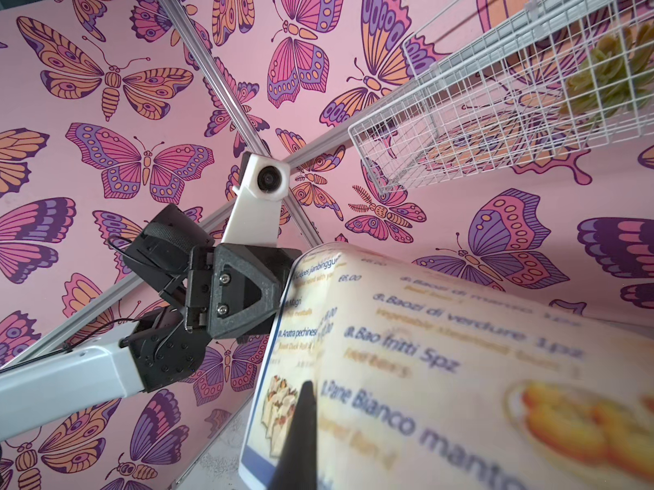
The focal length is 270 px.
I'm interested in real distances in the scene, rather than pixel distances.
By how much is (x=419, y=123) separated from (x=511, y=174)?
0.487 ft

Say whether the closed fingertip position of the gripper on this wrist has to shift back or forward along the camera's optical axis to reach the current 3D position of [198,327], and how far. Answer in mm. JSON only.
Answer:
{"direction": "forward", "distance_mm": 117}

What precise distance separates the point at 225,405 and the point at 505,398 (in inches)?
32.78

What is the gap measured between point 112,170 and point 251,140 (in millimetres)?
341

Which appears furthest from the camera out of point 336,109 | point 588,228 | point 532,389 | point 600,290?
point 336,109

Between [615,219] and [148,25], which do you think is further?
[148,25]

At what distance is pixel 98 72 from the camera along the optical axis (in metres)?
0.592

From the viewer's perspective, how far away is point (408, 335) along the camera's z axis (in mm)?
86

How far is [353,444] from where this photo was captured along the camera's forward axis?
0.070 m

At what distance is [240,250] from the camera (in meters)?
0.201

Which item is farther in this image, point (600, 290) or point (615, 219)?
point (600, 290)

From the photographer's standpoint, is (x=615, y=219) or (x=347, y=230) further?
(x=347, y=230)

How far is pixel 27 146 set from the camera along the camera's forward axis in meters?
0.528

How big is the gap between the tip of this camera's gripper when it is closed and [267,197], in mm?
165

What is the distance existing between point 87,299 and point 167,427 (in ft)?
1.125

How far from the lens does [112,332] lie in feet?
0.994

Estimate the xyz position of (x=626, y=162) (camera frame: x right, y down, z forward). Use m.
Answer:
(0.332, -0.086, 0.319)

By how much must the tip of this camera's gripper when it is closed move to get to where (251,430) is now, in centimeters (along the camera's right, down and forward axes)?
(-3.0, 2.8, 2.7)

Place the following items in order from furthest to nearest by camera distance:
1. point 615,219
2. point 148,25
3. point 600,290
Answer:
1. point 148,25
2. point 600,290
3. point 615,219

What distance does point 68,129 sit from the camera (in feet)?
1.850

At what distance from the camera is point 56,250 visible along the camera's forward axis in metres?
0.551

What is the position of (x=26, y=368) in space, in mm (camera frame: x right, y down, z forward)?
(-304, 116, 268)

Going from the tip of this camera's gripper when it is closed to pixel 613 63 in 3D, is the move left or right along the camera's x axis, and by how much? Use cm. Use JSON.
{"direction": "right", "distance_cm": 19.5}

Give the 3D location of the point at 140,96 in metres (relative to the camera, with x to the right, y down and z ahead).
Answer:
(-0.448, -0.334, 0.638)

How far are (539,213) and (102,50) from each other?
2.996 ft

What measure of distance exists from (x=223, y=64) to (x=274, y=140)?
0.701ft

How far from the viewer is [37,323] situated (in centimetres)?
53.5
